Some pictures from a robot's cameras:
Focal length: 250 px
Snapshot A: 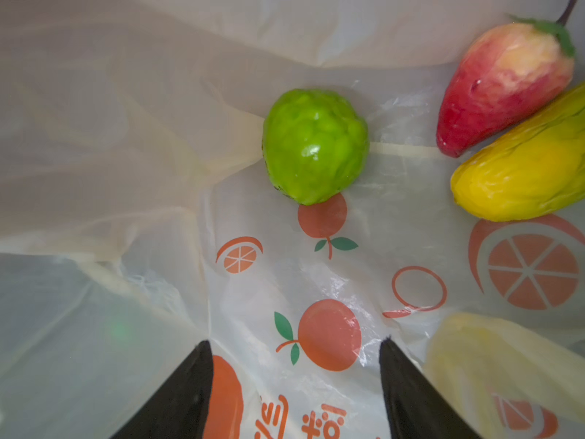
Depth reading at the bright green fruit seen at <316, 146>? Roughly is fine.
It's 6 inches away.
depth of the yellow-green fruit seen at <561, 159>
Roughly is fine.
Roughly 5 inches from the viewpoint.
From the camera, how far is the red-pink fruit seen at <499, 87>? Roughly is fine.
I'd estimate 5 inches.
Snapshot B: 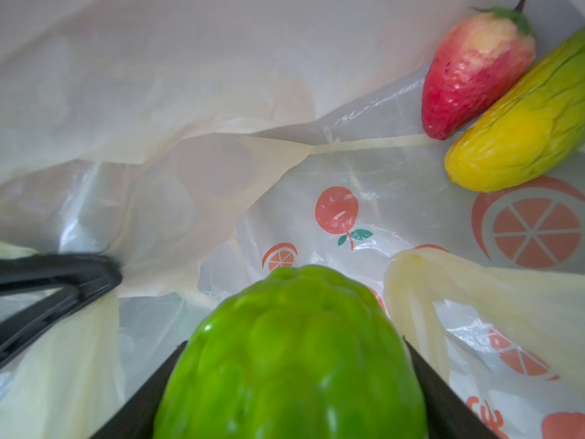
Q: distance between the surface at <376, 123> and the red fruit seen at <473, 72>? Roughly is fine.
I'd say 3 inches.
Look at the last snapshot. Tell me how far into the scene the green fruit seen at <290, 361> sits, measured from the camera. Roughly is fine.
Approximately 2 inches.
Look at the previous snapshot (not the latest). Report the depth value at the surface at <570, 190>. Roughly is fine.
The surface at <570, 190> sits about 5 inches away.
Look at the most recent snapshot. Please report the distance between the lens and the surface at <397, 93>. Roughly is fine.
About 8 inches from the camera.
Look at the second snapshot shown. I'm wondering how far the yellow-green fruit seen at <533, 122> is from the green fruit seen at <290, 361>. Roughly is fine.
The distance is about 7 inches.
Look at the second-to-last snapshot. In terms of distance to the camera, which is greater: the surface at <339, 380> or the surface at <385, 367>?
The surface at <339, 380> is more distant.
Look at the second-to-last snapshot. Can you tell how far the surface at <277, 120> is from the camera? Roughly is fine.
I'd estimate 7 inches.
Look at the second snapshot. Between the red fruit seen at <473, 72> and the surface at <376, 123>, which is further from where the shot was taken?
The surface at <376, 123> is further.
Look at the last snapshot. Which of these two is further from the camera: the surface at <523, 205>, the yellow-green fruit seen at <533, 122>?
The surface at <523, 205> is more distant.
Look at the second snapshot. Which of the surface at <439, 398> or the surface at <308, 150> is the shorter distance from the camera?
Pretty sure it's the surface at <439, 398>.
